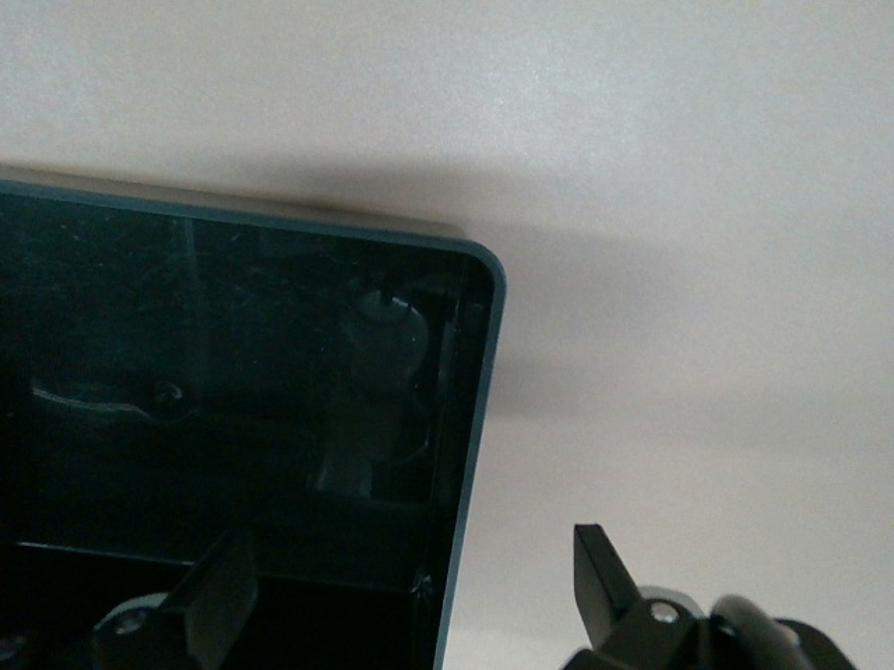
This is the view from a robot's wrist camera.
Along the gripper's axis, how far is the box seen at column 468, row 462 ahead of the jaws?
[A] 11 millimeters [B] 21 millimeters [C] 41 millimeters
[C]

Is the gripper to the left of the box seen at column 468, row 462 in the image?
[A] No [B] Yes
[B]

